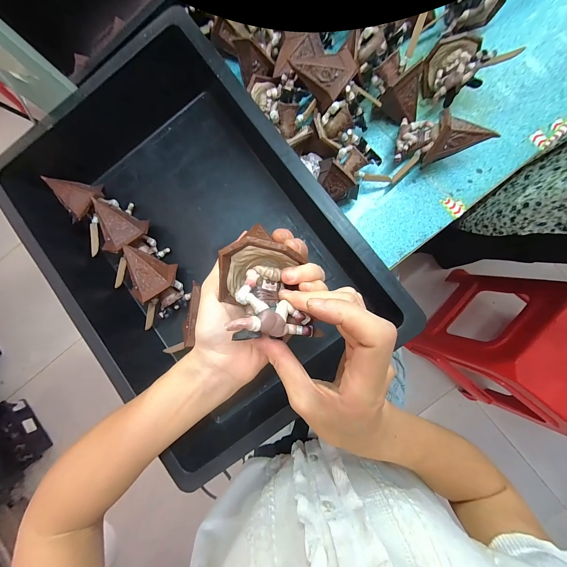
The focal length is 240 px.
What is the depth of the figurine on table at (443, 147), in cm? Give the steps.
Endpoints: (391, 182), (499, 133)
Actual size ≈ 14.8 cm
Size in the image = √((499 - 391)² + (182 - 133)²) = 119 px
Distance from the camera = focal length × actual size / size in the image = 240 × 14.8 / 119 = 29.8 cm
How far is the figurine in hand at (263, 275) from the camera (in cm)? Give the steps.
Endpoints: (257, 224), (257, 338)
Actual size ≈ 7.7 cm
Size in the image = 338 - 224 = 114 px
Distance from the camera = focal length × actual size / size in the image = 240 × 7.7 / 114 = 16.2 cm
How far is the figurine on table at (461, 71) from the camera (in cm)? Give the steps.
Endpoints: (444, 108), (519, 47)
Actual size ≈ 12.1 cm
Size in the image = √((519 - 444)² + (108 - 47)²) = 97 px
Distance from the camera = focal length × actual size / size in the image = 240 × 12.1 / 97 = 29.9 cm
